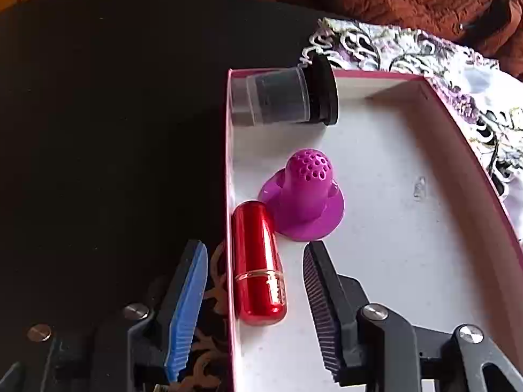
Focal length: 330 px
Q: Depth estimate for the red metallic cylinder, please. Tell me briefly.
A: Depth: 16.0 cm.
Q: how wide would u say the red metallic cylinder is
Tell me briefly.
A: Probably around 2.5 cm.
